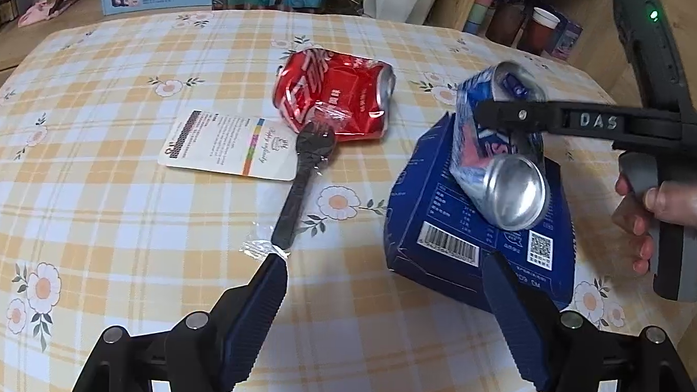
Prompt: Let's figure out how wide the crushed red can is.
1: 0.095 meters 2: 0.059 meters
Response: 1

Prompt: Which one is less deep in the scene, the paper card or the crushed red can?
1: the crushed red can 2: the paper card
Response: 2

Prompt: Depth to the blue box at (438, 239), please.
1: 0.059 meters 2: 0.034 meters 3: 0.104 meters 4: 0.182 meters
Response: 4

